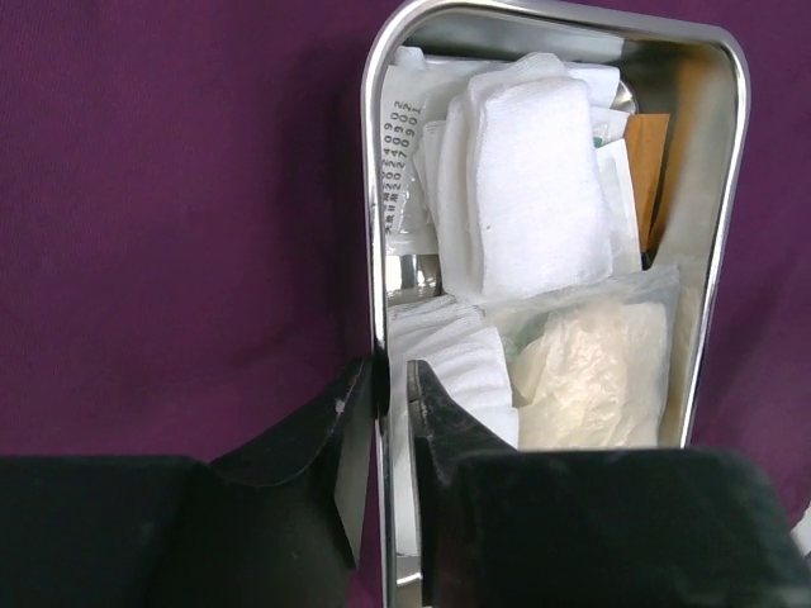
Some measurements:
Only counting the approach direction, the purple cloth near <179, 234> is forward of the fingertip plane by 3.2 centimetres.
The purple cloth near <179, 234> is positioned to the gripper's left.
